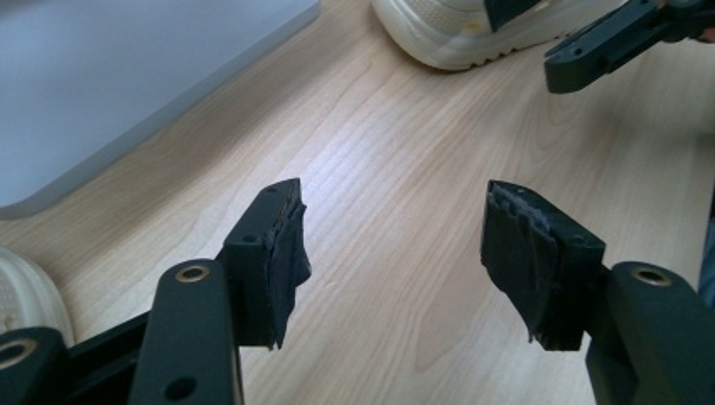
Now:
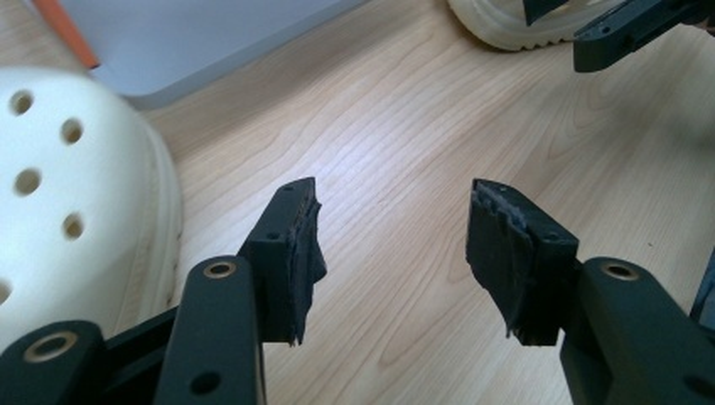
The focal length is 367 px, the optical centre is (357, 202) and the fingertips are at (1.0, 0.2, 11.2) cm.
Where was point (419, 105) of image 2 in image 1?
[366, 150]
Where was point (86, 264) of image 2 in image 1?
out of view
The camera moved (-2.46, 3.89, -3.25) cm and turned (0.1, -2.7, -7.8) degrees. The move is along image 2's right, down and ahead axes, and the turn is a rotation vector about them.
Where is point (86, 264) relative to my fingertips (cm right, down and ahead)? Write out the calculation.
Same point in image 1: out of view, so can't triangulate
Depth ~ 11.3 cm
Right of the camera = (x - centre x) * depth / focal length = (86 - 357) * 11.3 / 367 = -8.3 cm
Down from the camera = (y - centre y) * depth / focal length = (264 - 202) * 11.3 / 367 = 1.9 cm
Offset = (right, down, depth) - fingertips = (-8.3, 1.9, 11.3) - (1.0, 0.2, 11.2) = (-9.3, 1.7, 0.1) cm
Between the fingers? no
